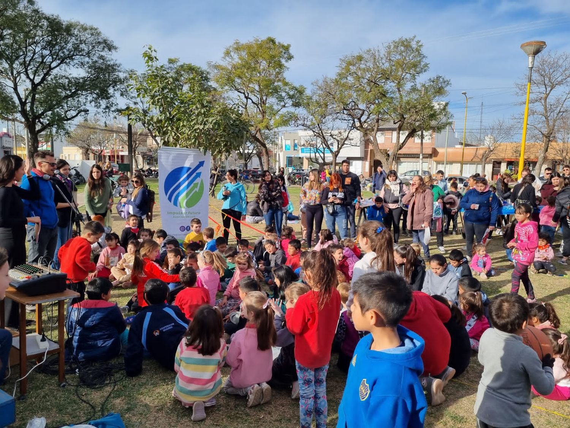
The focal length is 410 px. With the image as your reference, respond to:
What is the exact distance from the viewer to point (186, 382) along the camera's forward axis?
10.3ft

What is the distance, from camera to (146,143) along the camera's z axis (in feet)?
238

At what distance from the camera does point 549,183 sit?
9398mm

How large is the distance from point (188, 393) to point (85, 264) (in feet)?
7.80

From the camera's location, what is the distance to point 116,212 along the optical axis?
47.9 feet

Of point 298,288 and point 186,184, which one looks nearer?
point 298,288

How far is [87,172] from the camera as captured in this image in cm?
2777

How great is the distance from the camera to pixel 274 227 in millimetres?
8422

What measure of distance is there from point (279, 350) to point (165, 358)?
105 cm

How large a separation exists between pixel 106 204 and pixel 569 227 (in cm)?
897

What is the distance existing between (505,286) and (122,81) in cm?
2692

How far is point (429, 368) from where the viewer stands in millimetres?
3330

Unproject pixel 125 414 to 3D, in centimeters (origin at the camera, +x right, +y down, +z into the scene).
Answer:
(-120, 151, 312)

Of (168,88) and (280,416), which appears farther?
(168,88)

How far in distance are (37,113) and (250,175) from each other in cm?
1573

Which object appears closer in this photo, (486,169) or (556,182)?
(556,182)

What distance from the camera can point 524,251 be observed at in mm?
5590

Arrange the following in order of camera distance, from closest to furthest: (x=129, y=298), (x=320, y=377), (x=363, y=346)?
(x=363, y=346)
(x=320, y=377)
(x=129, y=298)

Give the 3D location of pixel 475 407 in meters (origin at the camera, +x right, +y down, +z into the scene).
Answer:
(1.13, 1.15, 2.46)

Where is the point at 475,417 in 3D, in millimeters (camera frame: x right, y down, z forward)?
(1472, 1570, 3199)

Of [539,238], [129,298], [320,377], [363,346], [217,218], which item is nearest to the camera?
[363,346]

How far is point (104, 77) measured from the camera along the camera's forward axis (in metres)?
26.6

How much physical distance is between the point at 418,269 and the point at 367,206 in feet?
17.0
